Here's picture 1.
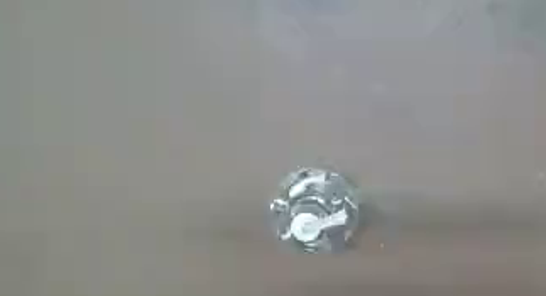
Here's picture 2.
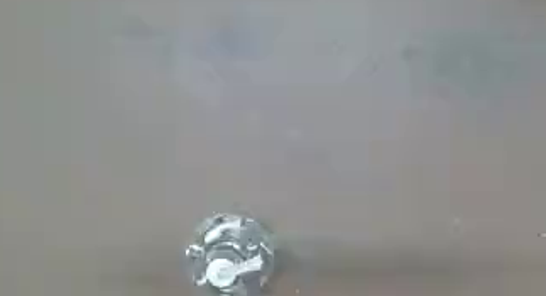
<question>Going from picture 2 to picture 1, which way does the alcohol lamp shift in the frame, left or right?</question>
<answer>Right</answer>
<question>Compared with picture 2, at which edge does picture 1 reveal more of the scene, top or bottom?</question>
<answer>Bottom</answer>
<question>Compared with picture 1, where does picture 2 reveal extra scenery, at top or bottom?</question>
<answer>Top</answer>
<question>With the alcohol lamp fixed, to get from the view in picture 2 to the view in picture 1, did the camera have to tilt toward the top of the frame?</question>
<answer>No</answer>
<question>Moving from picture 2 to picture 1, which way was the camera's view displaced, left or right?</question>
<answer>Left</answer>
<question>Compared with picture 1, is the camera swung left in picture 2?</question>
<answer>No</answer>
